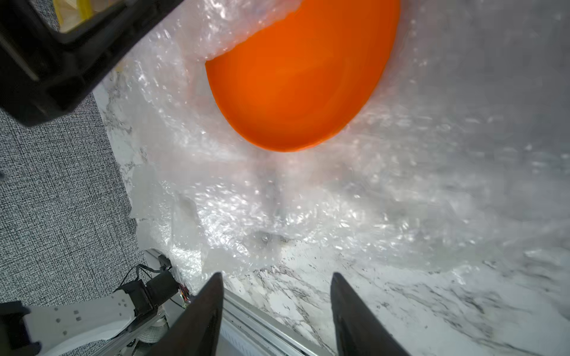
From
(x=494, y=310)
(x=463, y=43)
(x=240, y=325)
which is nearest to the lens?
(x=463, y=43)

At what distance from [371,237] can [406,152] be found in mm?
71

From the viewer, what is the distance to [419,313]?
6.27 inches

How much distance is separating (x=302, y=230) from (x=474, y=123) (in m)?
0.157

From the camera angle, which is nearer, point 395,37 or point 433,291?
point 395,37

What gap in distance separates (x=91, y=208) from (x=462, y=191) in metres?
0.881

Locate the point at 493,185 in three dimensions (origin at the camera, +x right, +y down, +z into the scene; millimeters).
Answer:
(124, 7, 115)

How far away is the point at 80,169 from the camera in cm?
61.3

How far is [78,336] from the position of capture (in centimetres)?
32.9

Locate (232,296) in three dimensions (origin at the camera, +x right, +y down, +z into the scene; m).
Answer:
(-0.083, 0.208, 0.360)

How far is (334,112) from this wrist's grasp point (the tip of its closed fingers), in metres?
0.109

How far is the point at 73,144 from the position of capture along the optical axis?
0.598m

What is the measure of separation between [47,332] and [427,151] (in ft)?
1.752

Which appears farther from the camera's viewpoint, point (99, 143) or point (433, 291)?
point (99, 143)

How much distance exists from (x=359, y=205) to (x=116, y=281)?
0.887 meters

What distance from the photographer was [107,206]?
66.4 centimetres

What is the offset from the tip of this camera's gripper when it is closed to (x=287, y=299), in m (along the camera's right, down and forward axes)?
(0.012, 0.104, 0.166)

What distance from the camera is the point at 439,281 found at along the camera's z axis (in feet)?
0.473

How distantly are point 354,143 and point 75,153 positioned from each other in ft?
2.647

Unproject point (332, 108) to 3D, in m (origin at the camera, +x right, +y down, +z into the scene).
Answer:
(0.039, -0.043, 0.142)

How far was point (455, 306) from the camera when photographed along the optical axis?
14.2cm

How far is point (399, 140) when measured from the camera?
138 mm

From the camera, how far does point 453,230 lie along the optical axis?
5.18 inches

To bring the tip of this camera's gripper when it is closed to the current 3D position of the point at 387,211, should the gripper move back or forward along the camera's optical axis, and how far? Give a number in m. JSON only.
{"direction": "forward", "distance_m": 0.059}

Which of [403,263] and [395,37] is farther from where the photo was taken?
[403,263]

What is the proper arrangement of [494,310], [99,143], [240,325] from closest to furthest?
[494,310]
[240,325]
[99,143]

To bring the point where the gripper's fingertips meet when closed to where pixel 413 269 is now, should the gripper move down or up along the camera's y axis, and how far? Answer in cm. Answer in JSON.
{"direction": "down", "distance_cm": 1.9}
